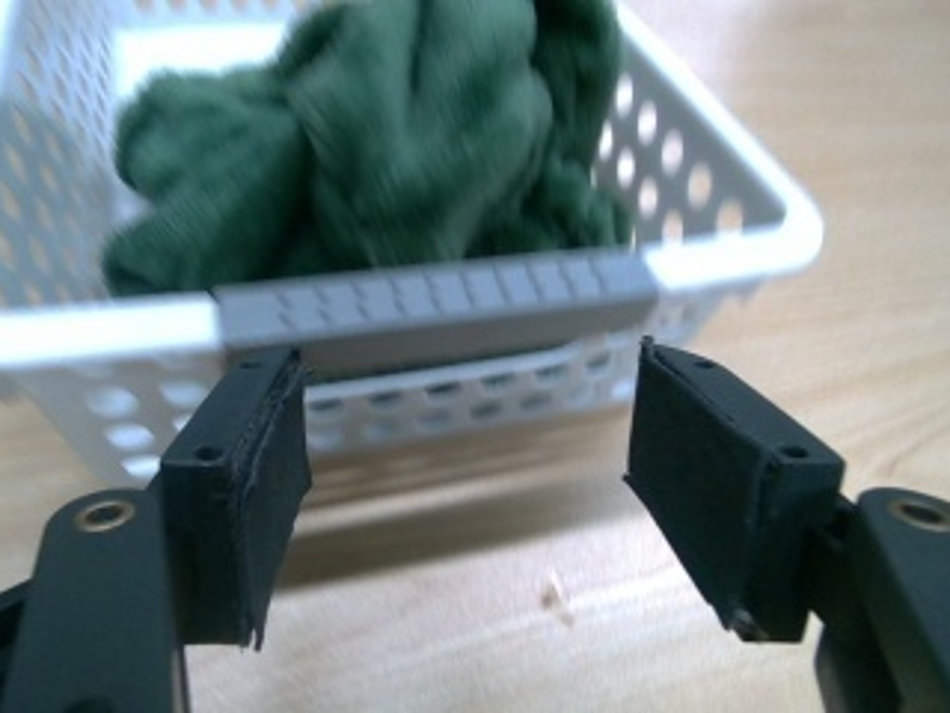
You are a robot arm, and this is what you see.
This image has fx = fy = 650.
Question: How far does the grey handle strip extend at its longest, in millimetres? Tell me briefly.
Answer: From one end to the other, the grey handle strip is roughly 80 millimeters.

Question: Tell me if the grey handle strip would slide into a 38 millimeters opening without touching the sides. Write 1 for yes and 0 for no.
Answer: 1

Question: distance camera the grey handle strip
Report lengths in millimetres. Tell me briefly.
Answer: Seen from the camera, the grey handle strip lies at a depth of 114 millimeters.

